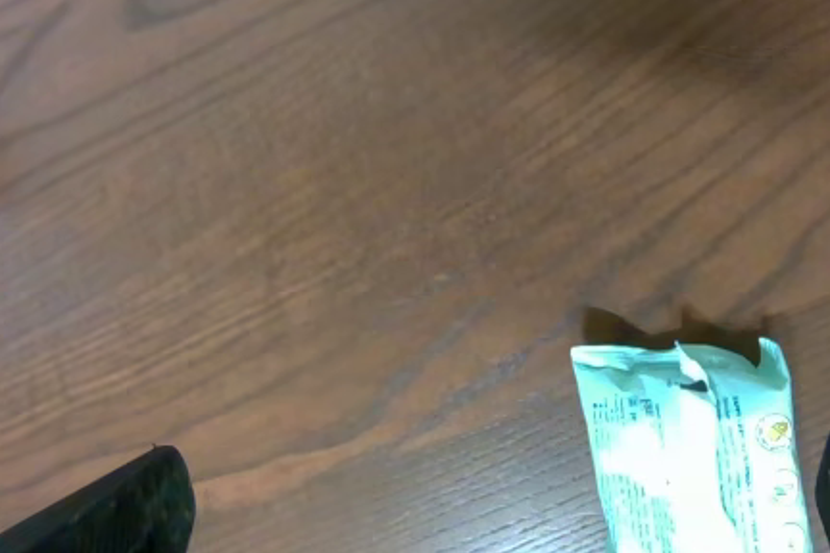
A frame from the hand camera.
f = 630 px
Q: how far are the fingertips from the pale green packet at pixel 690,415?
about 143 millimetres
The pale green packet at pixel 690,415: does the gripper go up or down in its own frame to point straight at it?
down
